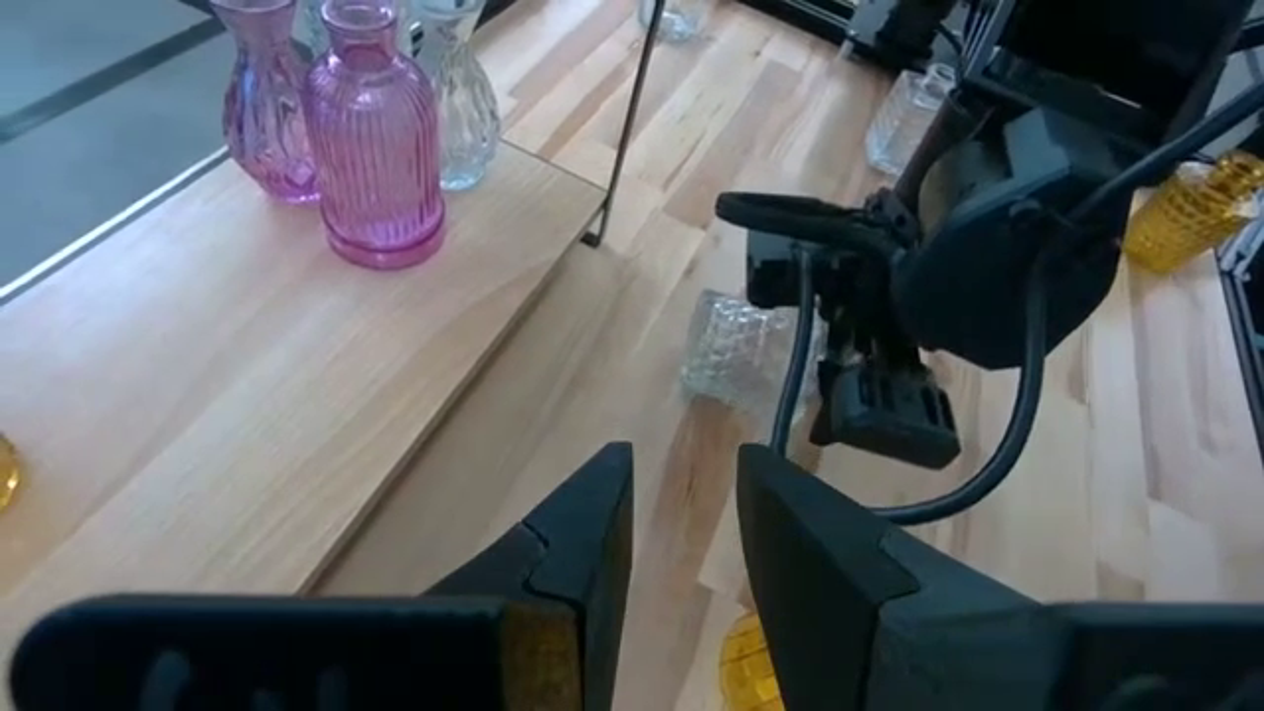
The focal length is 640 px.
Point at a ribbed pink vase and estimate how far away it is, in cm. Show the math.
Pixel: (366, 97)
Endpoints: (311, 138), (437, 128)
Size in pixels = sqrt((437 - 311)^2 + (138 - 128)^2) = 126 px
Actual size ≈ 5.8 cm
Distance from the camera = focal length * actual size / size in pixels = 640 * 5.8 / 126 = 29.5 cm
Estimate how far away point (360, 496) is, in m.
0.282
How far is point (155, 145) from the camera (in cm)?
153.6
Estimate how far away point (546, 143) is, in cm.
51.1
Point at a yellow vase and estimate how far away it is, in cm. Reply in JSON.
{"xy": [1199, 208], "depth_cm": 55.0}
